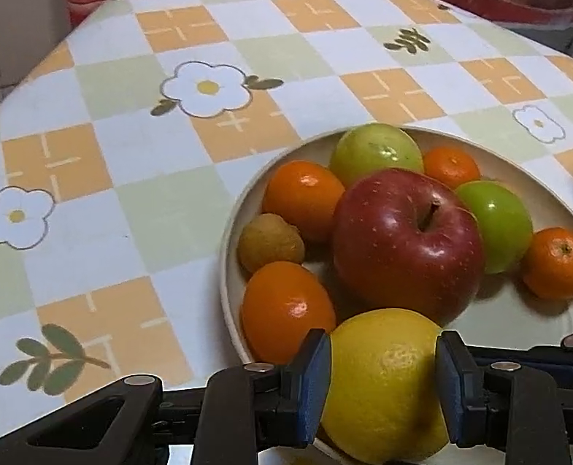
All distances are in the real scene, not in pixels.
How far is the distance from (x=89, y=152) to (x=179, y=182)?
0.185 ft

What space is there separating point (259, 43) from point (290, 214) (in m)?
0.18

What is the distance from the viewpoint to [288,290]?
20.4 centimetres

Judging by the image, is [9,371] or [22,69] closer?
[9,371]

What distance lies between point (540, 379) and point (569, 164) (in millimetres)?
295

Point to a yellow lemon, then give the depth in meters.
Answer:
(387, 390), 0.146 meters

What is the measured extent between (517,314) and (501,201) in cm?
6.1

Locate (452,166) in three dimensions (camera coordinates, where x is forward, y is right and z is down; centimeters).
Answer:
(26.8, 8.5, -3.4)

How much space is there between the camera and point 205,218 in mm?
263

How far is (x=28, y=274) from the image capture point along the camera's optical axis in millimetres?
232

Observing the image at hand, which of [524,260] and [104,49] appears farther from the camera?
[104,49]

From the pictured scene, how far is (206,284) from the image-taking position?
242mm

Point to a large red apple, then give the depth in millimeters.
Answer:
[407, 244], 195 millimeters

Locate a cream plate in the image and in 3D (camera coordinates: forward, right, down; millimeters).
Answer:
(544,317), at (250, 129, 44)

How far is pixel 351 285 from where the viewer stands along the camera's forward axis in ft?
0.68

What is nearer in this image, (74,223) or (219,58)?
(74,223)

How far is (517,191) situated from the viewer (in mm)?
283

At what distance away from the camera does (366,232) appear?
20.0 centimetres

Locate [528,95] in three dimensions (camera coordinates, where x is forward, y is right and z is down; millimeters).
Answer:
(383, 187, -107)

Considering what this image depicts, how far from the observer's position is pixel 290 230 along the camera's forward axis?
0.755 feet
